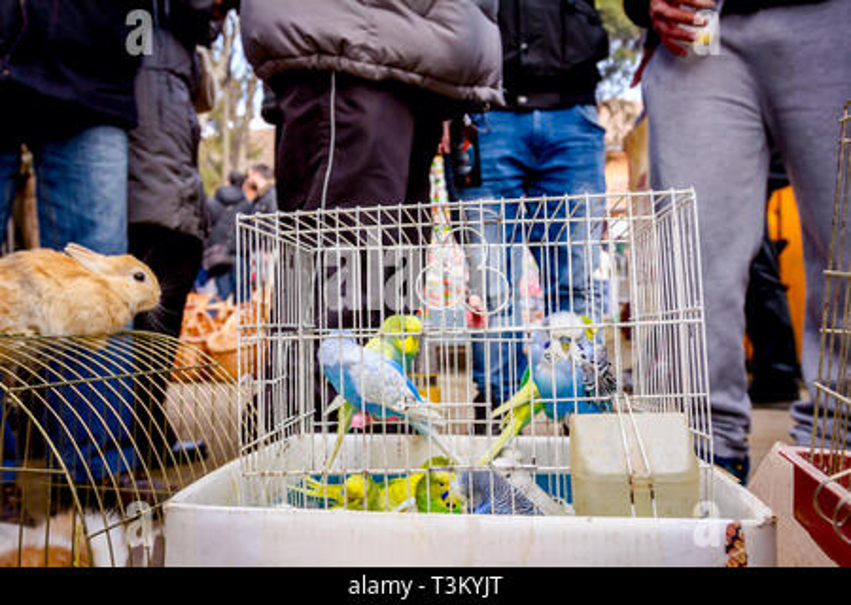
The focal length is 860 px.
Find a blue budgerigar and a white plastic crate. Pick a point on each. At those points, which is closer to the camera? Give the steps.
Blue budgerigar: pixel (558, 379), depth ≈ 78.2 cm
White plastic crate: pixel (449, 539), depth ≈ 66.4 cm
Comparison: 66.4 < 78.2
Closer to the camera: white plastic crate
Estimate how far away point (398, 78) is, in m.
0.92
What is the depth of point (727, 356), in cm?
98.1
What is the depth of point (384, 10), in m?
0.91
